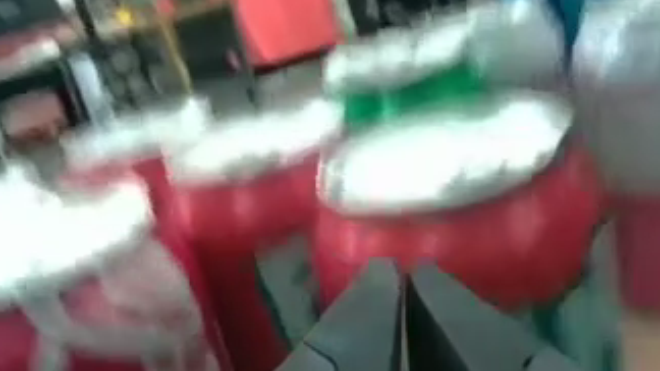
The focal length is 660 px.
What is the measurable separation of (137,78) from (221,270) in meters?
4.03

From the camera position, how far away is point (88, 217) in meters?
0.15

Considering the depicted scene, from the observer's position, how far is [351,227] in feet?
0.43

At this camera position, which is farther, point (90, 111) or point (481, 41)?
point (90, 111)

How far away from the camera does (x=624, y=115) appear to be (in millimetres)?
232

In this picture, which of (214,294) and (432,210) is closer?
(432,210)

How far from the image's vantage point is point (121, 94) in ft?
11.97

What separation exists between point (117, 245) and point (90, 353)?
0.02m

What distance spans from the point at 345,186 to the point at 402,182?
1.2 cm

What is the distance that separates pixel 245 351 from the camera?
178 mm

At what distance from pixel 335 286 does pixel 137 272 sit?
0.04 meters

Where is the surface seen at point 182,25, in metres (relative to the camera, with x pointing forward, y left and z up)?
(3.945, 0.883, 0.958)

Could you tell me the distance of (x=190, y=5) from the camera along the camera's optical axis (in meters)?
3.95

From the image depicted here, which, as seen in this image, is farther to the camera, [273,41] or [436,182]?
[273,41]

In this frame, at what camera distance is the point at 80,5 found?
3009 millimetres

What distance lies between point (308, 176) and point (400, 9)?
3.71 m

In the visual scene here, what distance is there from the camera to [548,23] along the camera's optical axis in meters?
0.28

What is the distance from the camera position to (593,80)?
23.9cm

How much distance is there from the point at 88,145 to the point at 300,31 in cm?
485.2

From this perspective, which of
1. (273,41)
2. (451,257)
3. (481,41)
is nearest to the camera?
(451,257)

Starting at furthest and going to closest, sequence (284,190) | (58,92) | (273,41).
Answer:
(273,41)
(58,92)
(284,190)

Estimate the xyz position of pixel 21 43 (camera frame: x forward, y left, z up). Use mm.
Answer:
(2927, 1369, 629)

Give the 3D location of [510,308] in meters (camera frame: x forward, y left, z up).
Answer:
(0.121, -0.033, -0.023)
